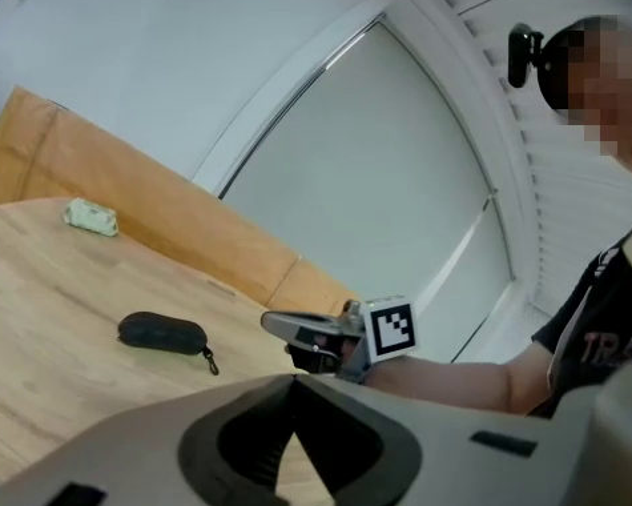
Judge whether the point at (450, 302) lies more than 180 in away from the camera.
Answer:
No
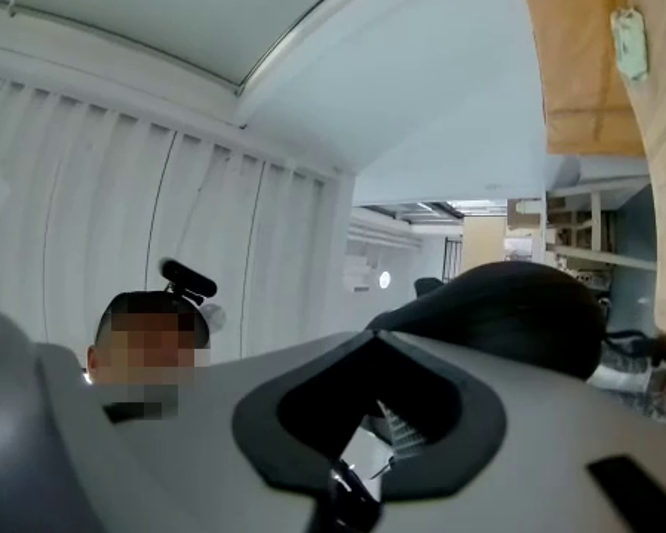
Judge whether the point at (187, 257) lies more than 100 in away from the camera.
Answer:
No
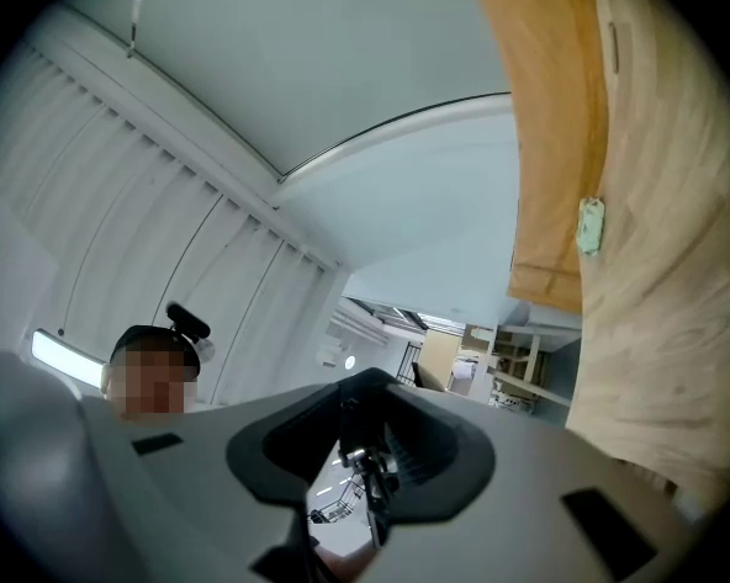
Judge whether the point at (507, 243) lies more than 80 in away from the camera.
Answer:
No
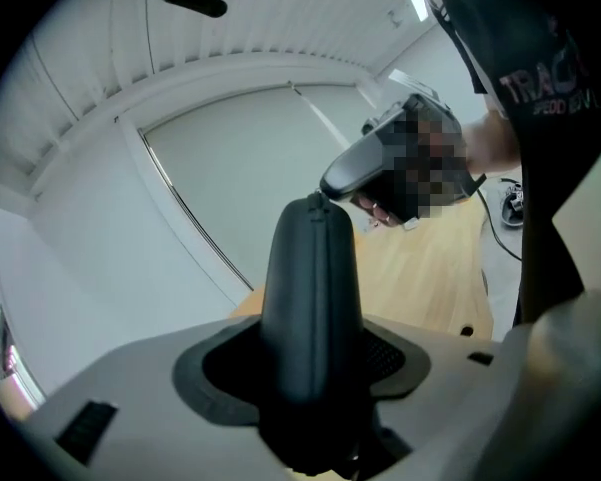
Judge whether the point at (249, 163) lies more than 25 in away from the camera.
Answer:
Yes
